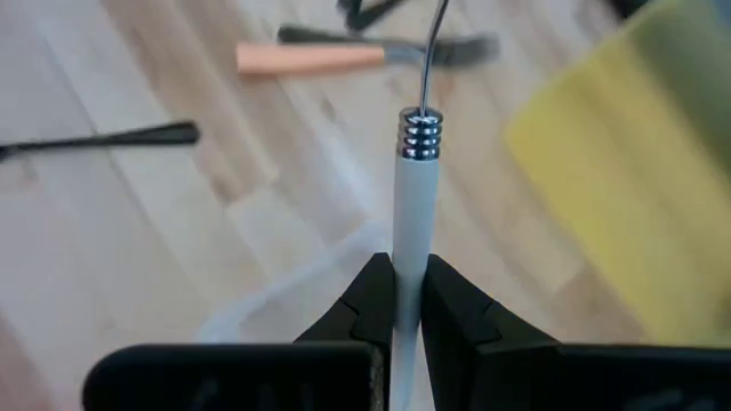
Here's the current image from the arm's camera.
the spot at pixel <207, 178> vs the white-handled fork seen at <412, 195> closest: the white-handled fork seen at <412, 195>
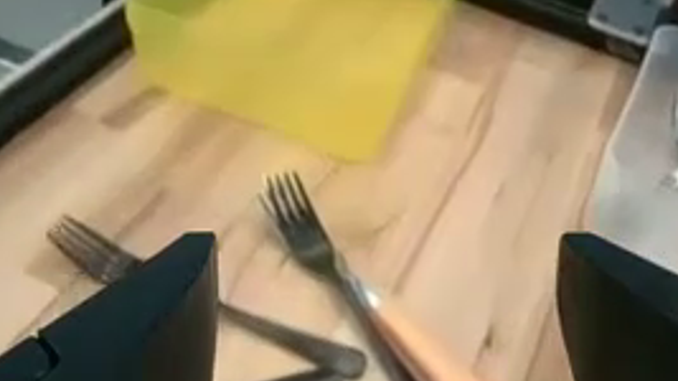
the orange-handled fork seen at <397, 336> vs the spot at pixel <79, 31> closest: the orange-handled fork seen at <397, 336>
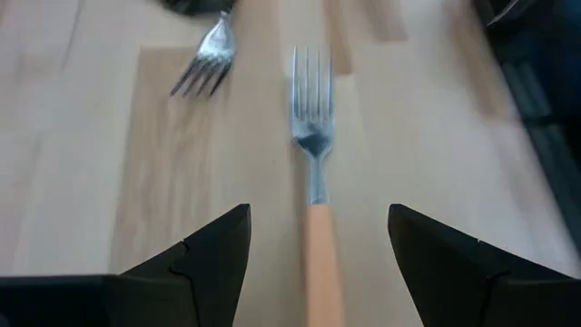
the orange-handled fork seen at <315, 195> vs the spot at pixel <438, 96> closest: the orange-handled fork seen at <315, 195>
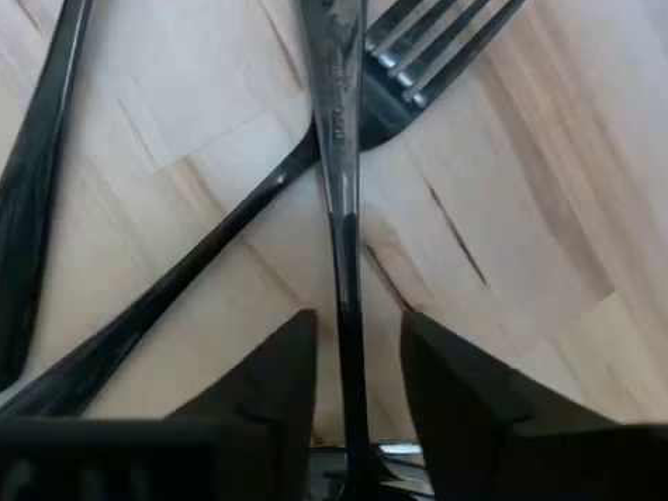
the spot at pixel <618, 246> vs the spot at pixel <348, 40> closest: the spot at pixel <348, 40>
